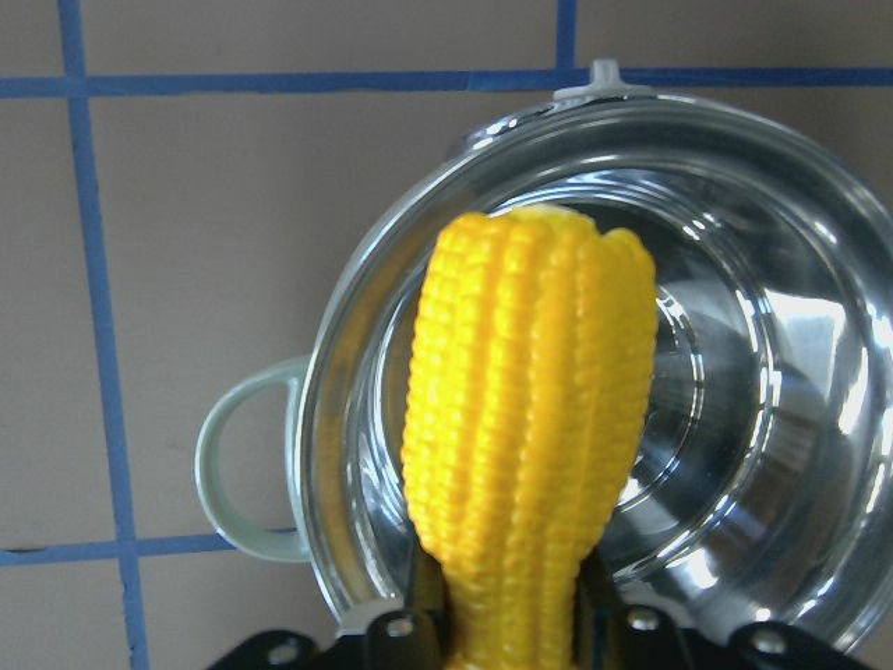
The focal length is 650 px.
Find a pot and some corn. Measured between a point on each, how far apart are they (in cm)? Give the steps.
Pot: at (755, 512), depth ≈ 29.1 cm
Corn: at (537, 324), depth ≈ 12.5 cm
Gap in the image plane ≈ 14.6 cm
Depth gap = 29.1 − 12.5 = 16.6 cm
Straight-line distance = √(gap in the image plane² + depth gap²) = √(14.6² + 16.6²) = 22.1 cm
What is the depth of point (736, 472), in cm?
30.5
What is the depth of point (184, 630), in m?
0.360
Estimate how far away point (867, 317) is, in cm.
25.2
